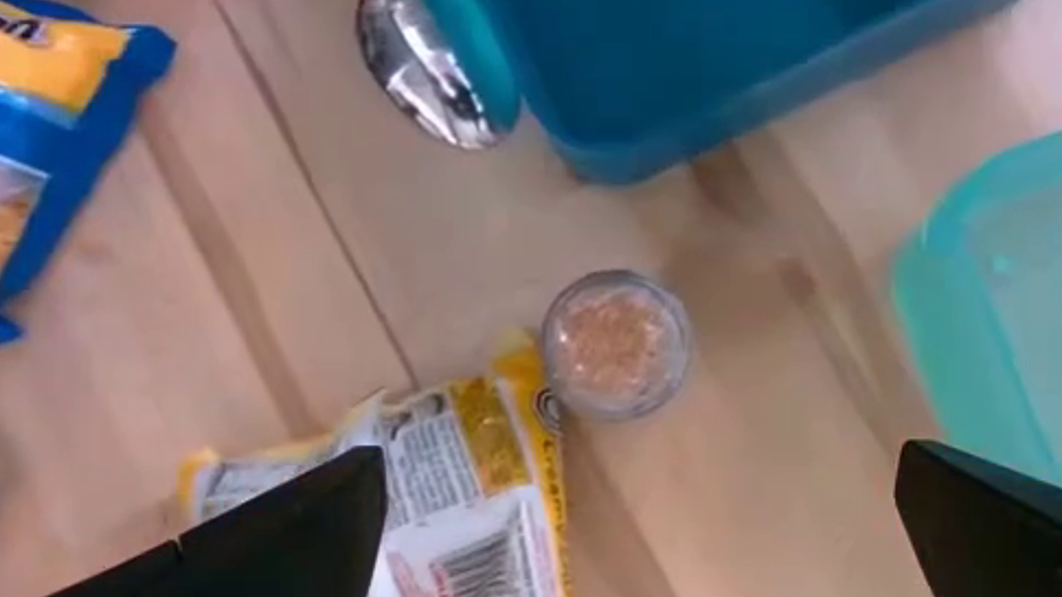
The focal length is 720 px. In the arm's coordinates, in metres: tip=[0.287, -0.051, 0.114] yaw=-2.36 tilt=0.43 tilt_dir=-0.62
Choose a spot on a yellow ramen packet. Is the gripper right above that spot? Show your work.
Yellow ramen packet: pixel (472, 560)
Where the gripper would land: (657, 445)
Gap right in the picture ≈ -0.048 m
Gap up in the picture ≈ -0.027 m
Picture right, in the arm's axes = (cos(yaw), sin(yaw)) = (cos(-2.36), sin(-2.36)) = (-0.710, -0.704)
Picture up, in the arm's axes = (-sin(yaw), cos(yaw)) = (0.704, -0.710)
Move = gap right × picture right + gap up × picture up = -0.048 × (-0.710, -0.704) + (-0.027) × (0.704, -0.710) = (0.015, 0.053) m
Target = tip + move = (0.287, -0.051) + (0.015, 0.053) = (0.302, 0.002) m
Distance to move = √(0.015² + 0.053²) = 0.055 m
Lined up (within 0.02 m)? 0.055 ≥ 0.02, so no
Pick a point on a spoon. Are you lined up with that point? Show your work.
Spoon: pixel (428, 44)
Where the gripper would land: (657, 445)
Gap right in the picture ≈ -0.073 m
Gap up in the picture ≈ 0.131 m
Picture right, in the arm's axes = (cos(yaw), sin(yaw)) = (cos(-2.36), sin(-2.36)) = (-0.710, -0.704)
Picture up, in the arm's axes = (-sin(yaw), cos(yaw)) = (0.704, -0.710)
Move = gap right × picture right + gap up × picture up = -0.073 × (-0.710, -0.704) + 0.131 × (0.704, -0.710) = (0.144, -0.042) m
Target = tip + move = (0.287, -0.051) + (0.144, -0.042) = (0.431, -0.093) m
Distance to move = √(0.144² + (-0.042)²) = 0.150 m
Lined up (within 0.02 m)? 0.150 ≥ 0.02, so no
